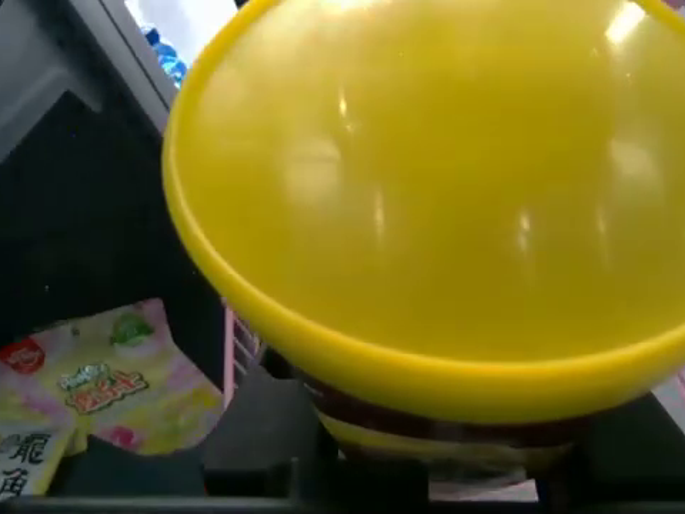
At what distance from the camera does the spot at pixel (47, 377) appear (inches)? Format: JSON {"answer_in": 18.5}
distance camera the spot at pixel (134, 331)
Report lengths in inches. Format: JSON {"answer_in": 18.1}
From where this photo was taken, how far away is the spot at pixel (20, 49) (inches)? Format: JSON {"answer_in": 12.8}
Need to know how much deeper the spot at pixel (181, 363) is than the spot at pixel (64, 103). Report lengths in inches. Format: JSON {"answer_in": 3.2}
